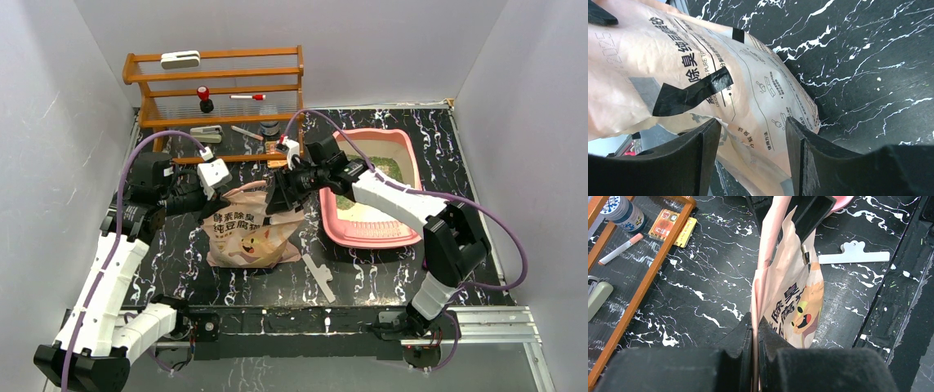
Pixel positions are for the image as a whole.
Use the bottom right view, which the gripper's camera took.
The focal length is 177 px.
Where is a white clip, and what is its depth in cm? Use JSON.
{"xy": [852, 253], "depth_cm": 38.1}
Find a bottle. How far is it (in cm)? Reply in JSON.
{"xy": [625, 212], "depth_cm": 38.7}
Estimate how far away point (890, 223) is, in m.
0.39
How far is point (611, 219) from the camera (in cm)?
38.3
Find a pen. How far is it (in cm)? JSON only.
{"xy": [620, 249], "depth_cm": 42.4}
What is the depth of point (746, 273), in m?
0.41
